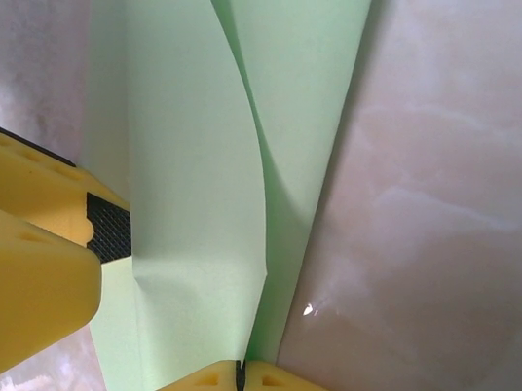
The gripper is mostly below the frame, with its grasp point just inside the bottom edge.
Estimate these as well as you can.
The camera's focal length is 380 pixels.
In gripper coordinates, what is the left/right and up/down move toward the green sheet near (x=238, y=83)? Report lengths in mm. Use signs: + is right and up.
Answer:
[-1, 66]
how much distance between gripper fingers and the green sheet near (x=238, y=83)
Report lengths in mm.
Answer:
71
